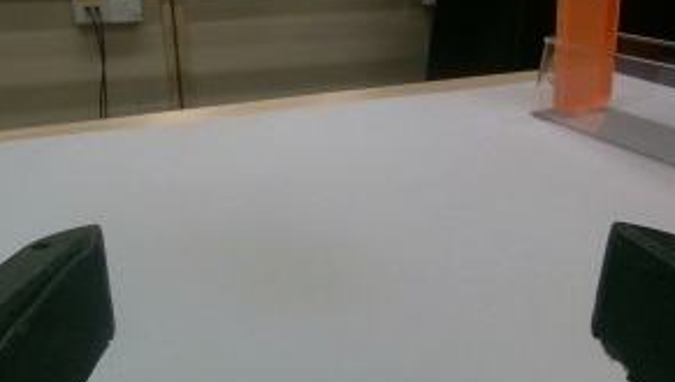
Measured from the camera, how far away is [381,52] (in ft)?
6.09

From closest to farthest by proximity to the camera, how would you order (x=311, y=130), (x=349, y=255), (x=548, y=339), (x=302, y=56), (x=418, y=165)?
1. (x=548, y=339)
2. (x=349, y=255)
3. (x=418, y=165)
4. (x=311, y=130)
5. (x=302, y=56)

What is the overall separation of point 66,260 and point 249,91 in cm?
163.8

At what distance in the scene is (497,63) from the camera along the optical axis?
147.7 cm

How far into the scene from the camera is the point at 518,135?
460 mm

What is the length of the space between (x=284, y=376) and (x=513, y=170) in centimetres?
26.3

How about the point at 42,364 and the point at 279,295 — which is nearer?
the point at 42,364

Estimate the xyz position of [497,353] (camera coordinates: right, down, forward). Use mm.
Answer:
(70, 71, 223)

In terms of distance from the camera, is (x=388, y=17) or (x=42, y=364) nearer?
(x=42, y=364)

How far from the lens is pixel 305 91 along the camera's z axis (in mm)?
1769

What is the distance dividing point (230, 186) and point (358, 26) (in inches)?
60.01

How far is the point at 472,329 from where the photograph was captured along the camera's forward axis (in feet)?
0.77

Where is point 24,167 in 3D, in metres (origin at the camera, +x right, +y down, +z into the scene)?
(-0.226, -0.017, 0.348)

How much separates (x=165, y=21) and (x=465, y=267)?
1.38m

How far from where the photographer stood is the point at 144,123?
49.8 centimetres

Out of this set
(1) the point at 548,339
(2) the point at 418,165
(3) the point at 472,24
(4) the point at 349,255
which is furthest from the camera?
(3) the point at 472,24

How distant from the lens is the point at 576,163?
16.21 inches

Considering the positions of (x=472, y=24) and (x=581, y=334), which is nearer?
(x=581, y=334)

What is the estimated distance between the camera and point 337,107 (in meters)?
0.49

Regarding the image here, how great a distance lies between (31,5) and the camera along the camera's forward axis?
48.05 inches

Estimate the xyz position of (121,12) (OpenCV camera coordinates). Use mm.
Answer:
(-581, -479, 1328)

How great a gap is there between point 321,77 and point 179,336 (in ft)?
5.34

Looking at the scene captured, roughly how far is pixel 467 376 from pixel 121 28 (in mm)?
1423
